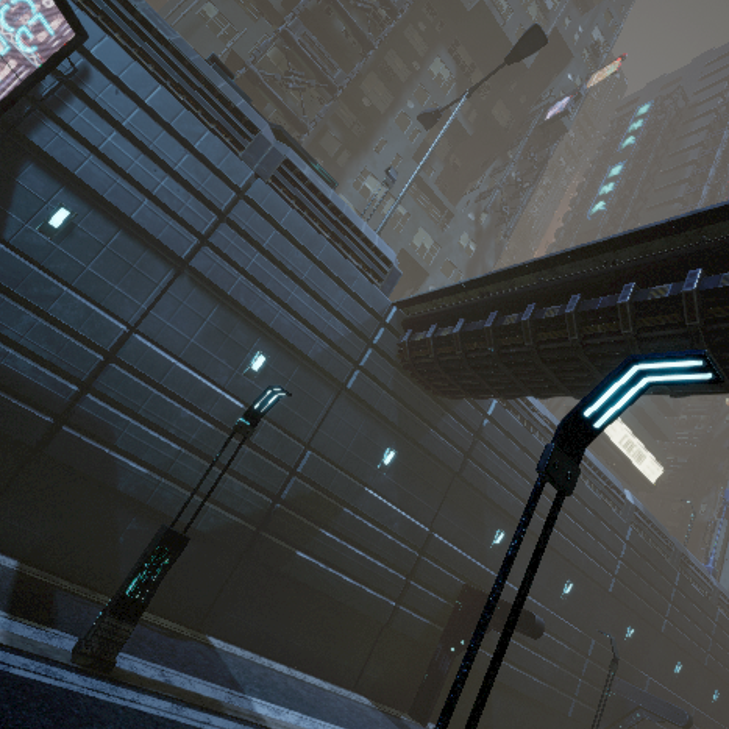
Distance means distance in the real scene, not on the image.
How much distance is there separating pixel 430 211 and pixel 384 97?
827cm

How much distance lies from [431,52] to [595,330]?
3567 centimetres

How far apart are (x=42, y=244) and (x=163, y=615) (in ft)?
33.0

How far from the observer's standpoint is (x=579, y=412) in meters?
3.69

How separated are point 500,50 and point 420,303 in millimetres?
32851

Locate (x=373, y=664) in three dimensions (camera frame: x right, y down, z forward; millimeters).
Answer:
(358, 10433, 16714)

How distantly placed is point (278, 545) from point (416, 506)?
5.40 metres

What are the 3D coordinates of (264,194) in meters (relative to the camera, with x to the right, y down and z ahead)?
(-2.96, -5.09, 15.75)

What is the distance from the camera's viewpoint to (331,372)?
16461 millimetres

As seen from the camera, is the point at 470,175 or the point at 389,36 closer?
the point at 389,36

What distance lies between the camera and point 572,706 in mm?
21638

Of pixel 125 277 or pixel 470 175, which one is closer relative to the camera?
pixel 125 277

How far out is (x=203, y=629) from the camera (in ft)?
46.8

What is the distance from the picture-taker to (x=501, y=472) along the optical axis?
20.2 m

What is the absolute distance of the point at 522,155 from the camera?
142 ft

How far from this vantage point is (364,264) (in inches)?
708

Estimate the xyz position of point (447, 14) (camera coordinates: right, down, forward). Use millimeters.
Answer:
(6531, -26694, 39793)

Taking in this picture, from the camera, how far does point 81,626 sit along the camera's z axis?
10075 mm

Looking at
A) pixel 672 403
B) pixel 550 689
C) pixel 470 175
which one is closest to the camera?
pixel 550 689

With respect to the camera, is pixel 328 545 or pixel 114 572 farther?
pixel 328 545

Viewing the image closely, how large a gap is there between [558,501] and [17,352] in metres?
13.2

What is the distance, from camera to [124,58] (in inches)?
553

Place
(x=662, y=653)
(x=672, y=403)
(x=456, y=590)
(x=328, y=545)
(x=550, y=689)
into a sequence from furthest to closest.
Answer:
(x=672, y=403), (x=662, y=653), (x=550, y=689), (x=456, y=590), (x=328, y=545)
